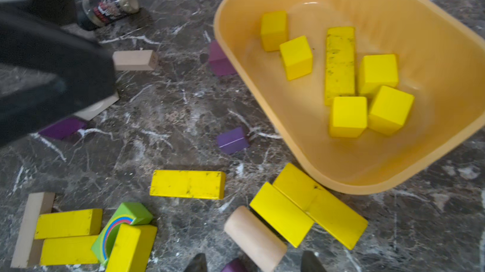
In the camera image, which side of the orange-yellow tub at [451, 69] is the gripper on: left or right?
left
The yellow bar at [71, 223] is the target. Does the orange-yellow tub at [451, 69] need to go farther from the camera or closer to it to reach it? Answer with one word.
farther
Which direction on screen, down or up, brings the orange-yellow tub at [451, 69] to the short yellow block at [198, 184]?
down
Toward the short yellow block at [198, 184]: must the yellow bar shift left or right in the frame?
right
